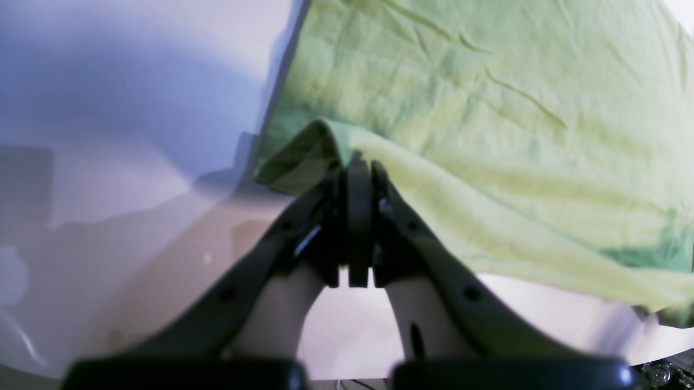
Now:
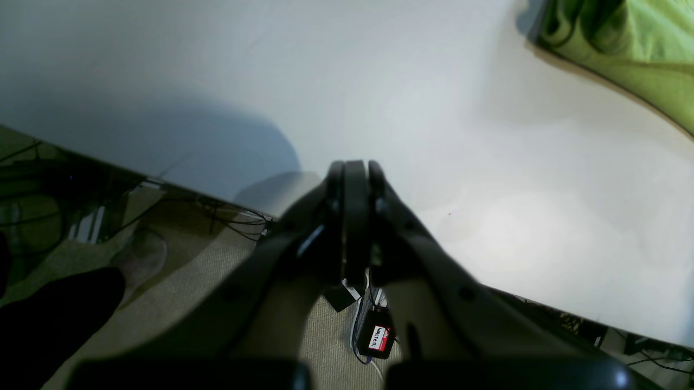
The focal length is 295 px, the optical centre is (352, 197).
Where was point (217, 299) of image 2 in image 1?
on the gripper
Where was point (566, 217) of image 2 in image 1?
[357, 316]
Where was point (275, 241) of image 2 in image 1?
on the gripper
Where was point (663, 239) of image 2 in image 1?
hidden
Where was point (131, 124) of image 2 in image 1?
out of view
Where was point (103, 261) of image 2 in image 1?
out of view
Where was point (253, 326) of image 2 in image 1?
on the gripper
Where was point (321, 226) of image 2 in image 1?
on the gripper
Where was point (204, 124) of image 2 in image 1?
out of view
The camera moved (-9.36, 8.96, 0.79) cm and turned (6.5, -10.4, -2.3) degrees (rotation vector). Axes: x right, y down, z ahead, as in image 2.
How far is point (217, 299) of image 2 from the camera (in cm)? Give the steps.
In image 1: it moves with the camera, so can't triangulate
Estimated depth ≈ 6.2 cm
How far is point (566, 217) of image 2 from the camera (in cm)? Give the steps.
In image 1: (357, 316)
Lens distortion: small
Corrected for the turn = (357, 316) rotated by (-6.5, 10.4, 2.3) degrees = (407, 361)
Disparity in x = 407 - 566 = -159 px
Pixels from centre = 407 - 352 = 55 px
Depth = (focal length * move right - pixels from centre * move ahead) / disparity = (295 * (-9.36) - 55 * 0.79) / (-159) = (-2761.2 - 43.45) / (-159) = -2804.65 / (-159) = 17.6 cm
